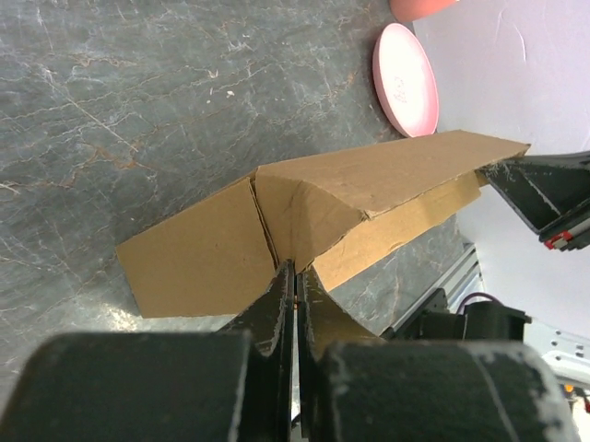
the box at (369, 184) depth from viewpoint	0.15m
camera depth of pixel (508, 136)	0.69m
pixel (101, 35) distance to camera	0.29m
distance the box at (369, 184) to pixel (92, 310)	0.23m
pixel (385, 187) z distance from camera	0.15m
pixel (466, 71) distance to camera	0.70m
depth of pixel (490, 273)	0.81m
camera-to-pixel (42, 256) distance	0.24m
